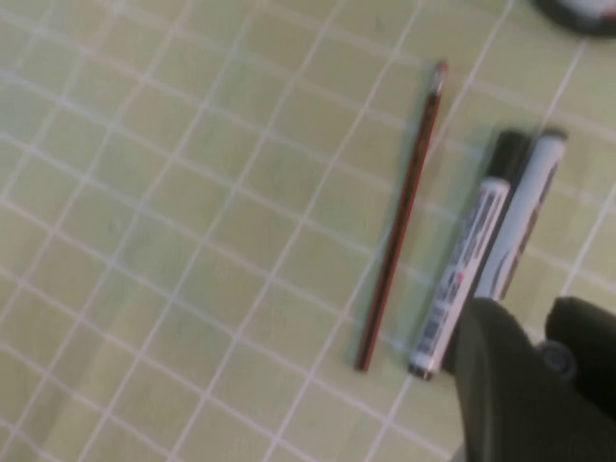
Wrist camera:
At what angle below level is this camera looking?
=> approx. 73 degrees
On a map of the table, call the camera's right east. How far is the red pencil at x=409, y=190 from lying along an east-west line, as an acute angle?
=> approx. 74 degrees
